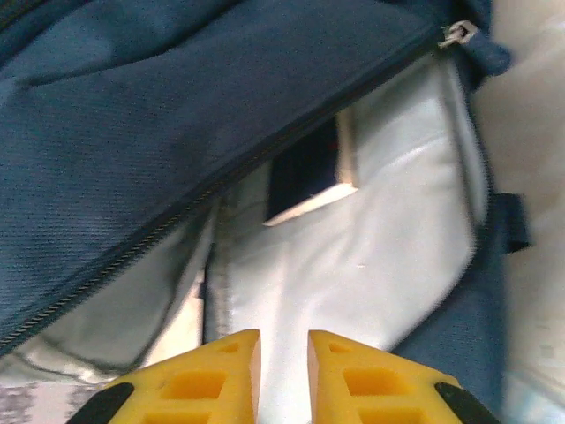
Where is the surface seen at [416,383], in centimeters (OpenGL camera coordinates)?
(2.5, -3.1, -6.4)

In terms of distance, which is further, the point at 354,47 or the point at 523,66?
the point at 523,66

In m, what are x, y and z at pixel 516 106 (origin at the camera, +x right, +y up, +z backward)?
(0.142, 0.066, -0.209)

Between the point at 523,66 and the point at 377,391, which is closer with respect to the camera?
the point at 377,391

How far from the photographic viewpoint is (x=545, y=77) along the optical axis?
19.9 centimetres

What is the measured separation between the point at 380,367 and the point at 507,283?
16.3 centimetres

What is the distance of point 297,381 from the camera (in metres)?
0.313

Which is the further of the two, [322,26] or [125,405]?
[322,26]

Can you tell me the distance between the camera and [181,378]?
0.070 meters

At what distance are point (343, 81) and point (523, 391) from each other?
0.179m

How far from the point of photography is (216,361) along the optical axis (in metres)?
0.072

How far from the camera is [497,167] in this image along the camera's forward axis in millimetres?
211

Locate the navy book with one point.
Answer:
[305,171]

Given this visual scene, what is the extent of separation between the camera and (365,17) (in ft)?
0.541

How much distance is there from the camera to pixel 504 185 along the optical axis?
0.205 m

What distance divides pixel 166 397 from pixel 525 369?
0.193 m

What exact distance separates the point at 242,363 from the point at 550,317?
179mm

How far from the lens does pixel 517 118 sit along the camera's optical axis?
0.207m
